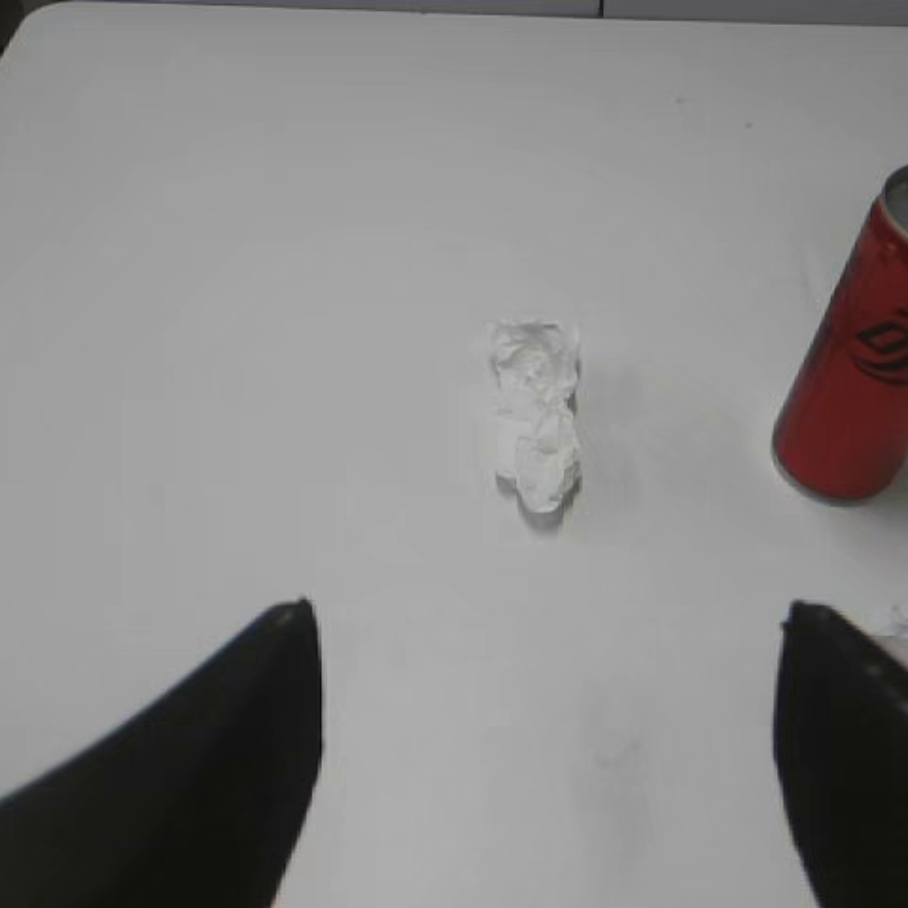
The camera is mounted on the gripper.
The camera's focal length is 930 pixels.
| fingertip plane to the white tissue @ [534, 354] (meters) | 0.306 |
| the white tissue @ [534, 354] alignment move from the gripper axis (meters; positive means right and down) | (-0.001, 0.050) |
